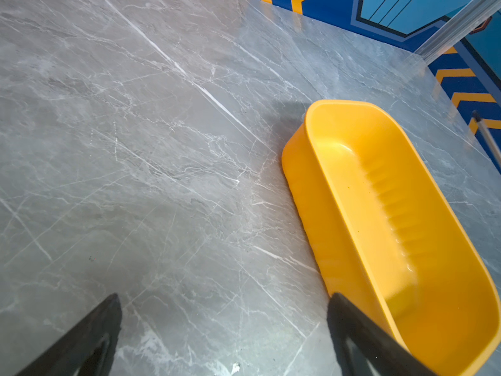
Distance from the fingertips to the yellow bin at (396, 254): 11.0 in.
